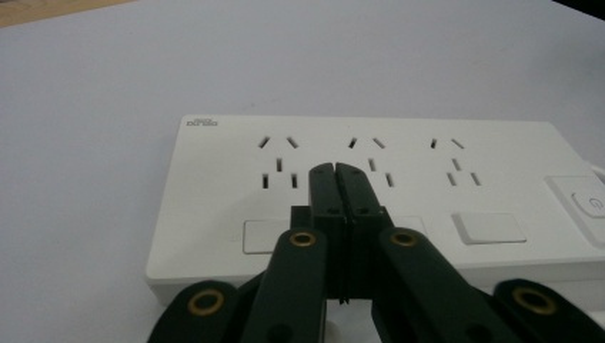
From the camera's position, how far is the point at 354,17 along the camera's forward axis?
0.979ft

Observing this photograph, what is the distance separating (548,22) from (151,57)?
40.5cm

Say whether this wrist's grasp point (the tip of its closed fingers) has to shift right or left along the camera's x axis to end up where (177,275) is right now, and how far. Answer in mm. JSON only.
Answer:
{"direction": "left", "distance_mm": 53}

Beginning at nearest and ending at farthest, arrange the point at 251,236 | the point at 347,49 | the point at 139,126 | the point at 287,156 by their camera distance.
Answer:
the point at 251,236
the point at 287,156
the point at 139,126
the point at 347,49

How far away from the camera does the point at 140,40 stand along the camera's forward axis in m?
0.238

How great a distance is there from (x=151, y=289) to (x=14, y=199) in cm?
9.4

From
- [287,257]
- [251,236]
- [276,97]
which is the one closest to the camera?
[287,257]

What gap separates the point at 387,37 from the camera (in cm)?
27.9

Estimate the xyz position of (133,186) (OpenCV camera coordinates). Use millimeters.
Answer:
(-86, 7, 156)

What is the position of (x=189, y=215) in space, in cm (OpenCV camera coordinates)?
(-4.5, 1.7, 12.2)

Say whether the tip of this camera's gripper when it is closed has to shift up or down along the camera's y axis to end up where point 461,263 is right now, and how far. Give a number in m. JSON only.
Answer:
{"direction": "down", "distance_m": 0.028}

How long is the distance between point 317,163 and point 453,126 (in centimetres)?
8.4

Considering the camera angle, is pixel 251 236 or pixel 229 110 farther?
pixel 229 110

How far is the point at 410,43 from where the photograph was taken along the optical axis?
0.277 metres

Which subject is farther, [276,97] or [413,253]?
[276,97]

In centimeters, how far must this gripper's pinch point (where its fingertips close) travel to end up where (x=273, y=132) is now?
5.5

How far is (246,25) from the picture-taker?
26.9 centimetres

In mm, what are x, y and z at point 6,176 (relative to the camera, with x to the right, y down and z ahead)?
(-147, 2, 152)

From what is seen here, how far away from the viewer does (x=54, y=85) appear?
19.7 cm

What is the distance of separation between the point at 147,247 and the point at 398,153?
125mm

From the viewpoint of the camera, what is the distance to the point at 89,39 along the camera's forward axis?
0.233m

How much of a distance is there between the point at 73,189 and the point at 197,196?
0.242ft

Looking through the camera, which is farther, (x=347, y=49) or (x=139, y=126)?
(x=347, y=49)

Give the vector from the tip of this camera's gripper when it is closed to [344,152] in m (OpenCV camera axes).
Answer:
(0.011, -0.017, 0.037)

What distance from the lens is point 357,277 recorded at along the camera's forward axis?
0.080 metres

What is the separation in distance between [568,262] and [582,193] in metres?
0.041

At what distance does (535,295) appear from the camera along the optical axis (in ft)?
0.192
